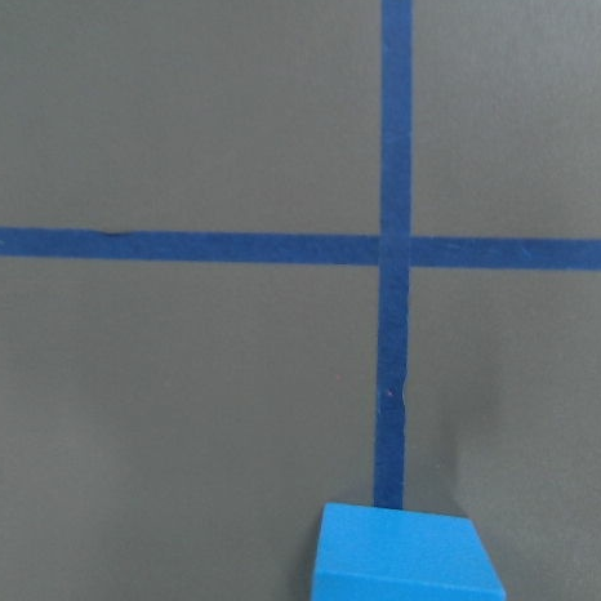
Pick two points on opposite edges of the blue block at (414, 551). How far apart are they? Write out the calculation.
Real span ≈ 4.9 cm
Endpoints: (317, 551), (485, 551)
Span in the image = 485 − 317 = 168 px
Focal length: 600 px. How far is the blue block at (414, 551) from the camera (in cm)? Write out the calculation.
Depth = focal length × real span ÷ span in the image = 600 × 4.9 ÷ 168 = 17.5 cm
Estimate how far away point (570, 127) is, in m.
0.191
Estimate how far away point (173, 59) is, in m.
0.202
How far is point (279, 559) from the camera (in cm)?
20.3
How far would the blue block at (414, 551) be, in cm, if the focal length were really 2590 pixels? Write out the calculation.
Depth = focal length × real span ÷ span in the image = 2590 × 4.9 ÷ 168 = 75.5 cm
